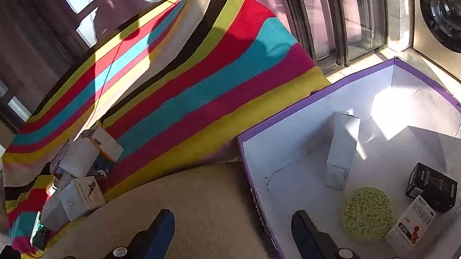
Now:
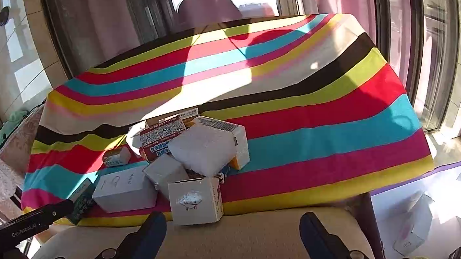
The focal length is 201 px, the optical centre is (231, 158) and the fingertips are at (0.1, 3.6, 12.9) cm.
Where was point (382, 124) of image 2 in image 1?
[249, 60]
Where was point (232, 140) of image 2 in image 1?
[91, 143]
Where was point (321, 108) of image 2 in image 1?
[191, 71]
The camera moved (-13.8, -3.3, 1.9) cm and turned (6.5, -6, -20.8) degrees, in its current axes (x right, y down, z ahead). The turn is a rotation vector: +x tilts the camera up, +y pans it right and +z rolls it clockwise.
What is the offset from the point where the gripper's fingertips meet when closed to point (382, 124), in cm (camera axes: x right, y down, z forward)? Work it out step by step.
Same point in image 1: (249, 60)
Lens distortion: too large to triangulate
Depth ~ 24.0 cm
Right of the camera ~ 23.0 cm
Down from the camera ~ -5.1 cm
Offset = (right, down, depth) - fingertips = (23.0, -5.1, 24.0) - (0.1, 3.6, 12.9) = (22.9, -8.7, 11.1) cm
Would the fingertips close on that exact spot? no
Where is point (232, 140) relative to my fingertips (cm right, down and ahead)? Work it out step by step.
Same point in image 1: (91, 143)
Lens distortion: too large to triangulate
Depth ~ 20.2 cm
Right of the camera = (x - centre x) * depth / focal length = (232 - 231) * 20.2 / 201 = 0.1 cm
Down from the camera = (y - centre y) * depth / focal length = (140 - 158) * 20.2 / 201 = -1.8 cm
Offset = (right, down, depth) - fingertips = (0.1, -1.8, 20.2) - (0.1, 3.6, 12.9) = (0.0, -5.4, 7.3) cm
Would the fingertips close on that exact spot? no
